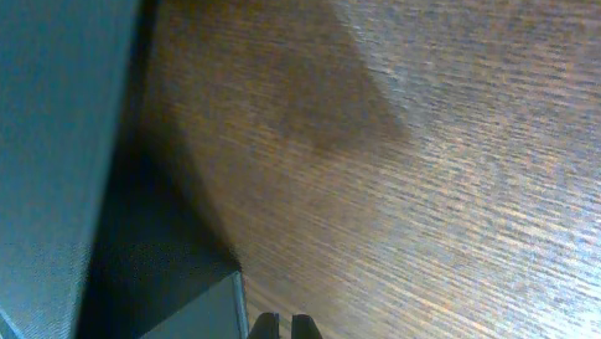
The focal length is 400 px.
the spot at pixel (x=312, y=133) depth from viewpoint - 5.0 in
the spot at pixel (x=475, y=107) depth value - 3.7 in
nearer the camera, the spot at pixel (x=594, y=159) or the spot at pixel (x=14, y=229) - The spot at pixel (x=594, y=159)
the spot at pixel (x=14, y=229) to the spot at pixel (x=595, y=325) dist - 7.3 in
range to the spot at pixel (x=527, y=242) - 3.8 in
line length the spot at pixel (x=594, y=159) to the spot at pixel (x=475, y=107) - 1.0 in
